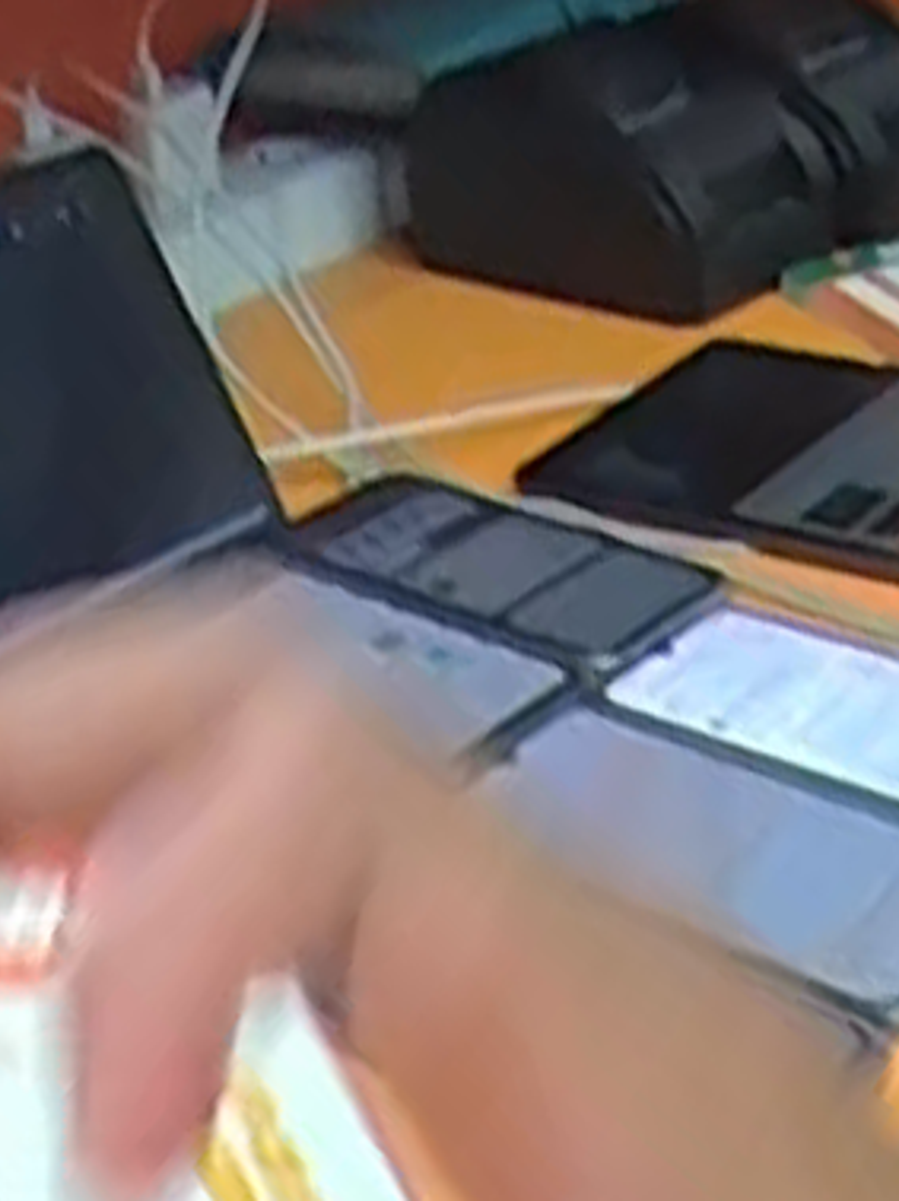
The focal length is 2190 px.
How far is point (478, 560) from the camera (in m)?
0.80
